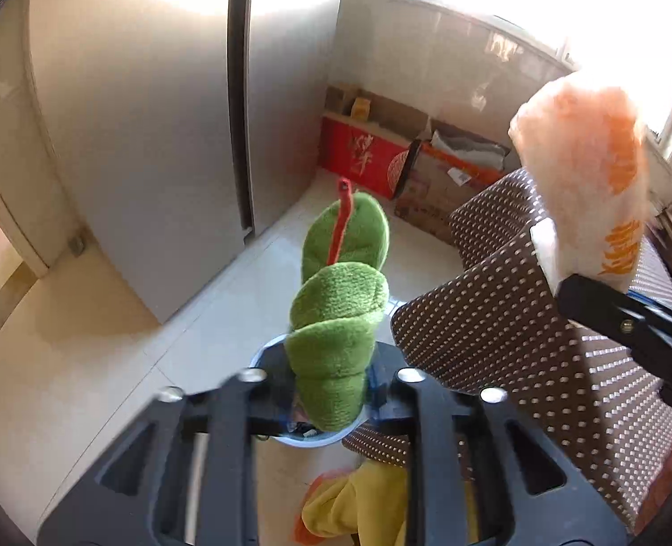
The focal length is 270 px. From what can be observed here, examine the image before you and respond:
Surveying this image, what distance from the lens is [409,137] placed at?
117.4cm

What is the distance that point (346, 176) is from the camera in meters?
1.304

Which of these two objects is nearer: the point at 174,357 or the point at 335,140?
the point at 174,357

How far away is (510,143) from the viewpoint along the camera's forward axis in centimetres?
95.0

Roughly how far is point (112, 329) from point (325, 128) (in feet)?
3.944

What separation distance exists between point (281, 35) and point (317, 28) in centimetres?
18.1

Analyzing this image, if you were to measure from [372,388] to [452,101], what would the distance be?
129.5cm

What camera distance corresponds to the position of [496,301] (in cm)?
21.7

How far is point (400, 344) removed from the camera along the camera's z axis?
38.1 centimetres

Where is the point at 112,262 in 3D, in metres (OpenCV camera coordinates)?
(-0.500, -0.014, 0.466)

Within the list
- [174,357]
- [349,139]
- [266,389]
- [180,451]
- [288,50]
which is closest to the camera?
[180,451]

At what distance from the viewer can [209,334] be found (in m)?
0.789

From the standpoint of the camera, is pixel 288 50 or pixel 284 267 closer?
pixel 288 50

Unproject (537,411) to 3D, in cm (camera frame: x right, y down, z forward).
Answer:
(14.3, 10.1, 13.8)

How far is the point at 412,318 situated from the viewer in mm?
345

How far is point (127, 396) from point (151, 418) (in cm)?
88.1

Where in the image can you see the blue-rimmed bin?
(262, 349)

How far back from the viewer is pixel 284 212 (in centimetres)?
112.4
